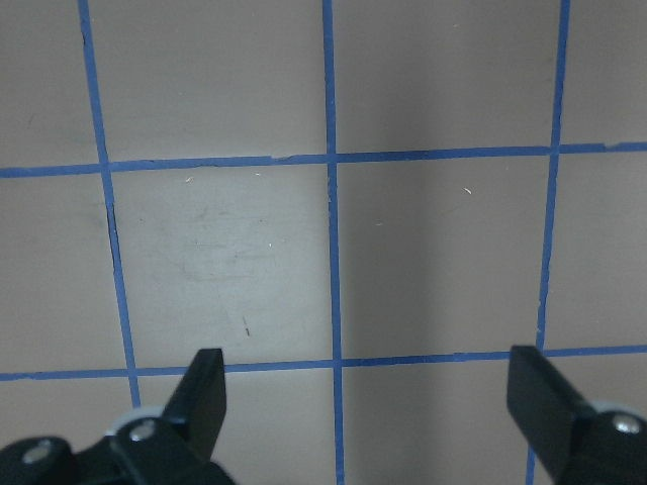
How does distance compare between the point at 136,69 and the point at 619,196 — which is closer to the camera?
the point at 136,69

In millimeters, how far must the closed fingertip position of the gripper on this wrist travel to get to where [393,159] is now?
376

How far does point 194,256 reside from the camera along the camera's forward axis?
52.6 cm

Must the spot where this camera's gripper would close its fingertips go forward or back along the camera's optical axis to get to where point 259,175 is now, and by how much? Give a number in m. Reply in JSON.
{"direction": "forward", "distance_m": 0.349}

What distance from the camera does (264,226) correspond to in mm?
521

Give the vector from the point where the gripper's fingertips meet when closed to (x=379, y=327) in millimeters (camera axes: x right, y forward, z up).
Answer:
(44, 392, -63)

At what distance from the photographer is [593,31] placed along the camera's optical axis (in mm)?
485

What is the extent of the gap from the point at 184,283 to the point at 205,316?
0.150 ft

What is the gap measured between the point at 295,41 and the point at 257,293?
273 millimetres

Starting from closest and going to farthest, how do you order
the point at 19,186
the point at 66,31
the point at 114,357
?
the point at 66,31 < the point at 19,186 < the point at 114,357

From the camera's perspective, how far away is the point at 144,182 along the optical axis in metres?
0.507

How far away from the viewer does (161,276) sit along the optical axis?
53.1cm

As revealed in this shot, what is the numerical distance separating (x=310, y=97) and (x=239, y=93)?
7.4 cm

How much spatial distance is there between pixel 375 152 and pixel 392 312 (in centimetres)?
18.5

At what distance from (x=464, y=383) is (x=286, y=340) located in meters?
0.221

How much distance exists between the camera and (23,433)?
56.9 centimetres

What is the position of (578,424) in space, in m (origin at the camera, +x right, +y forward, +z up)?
(0.055, 0.106, -0.041)

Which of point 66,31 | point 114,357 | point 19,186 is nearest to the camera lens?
point 66,31

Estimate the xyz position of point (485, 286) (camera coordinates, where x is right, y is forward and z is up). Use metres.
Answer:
(0.177, 0.543, -0.052)

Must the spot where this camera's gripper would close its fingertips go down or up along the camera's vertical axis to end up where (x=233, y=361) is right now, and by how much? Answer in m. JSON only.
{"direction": "down", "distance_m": 0.103}

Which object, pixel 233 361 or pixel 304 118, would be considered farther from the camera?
pixel 233 361

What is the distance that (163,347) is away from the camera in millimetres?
550

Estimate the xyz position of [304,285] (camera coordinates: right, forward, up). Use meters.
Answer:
(-0.031, 0.538, -0.051)

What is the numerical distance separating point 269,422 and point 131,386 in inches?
6.64

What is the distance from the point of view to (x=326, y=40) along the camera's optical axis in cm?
48.0

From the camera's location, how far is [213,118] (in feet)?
1.622
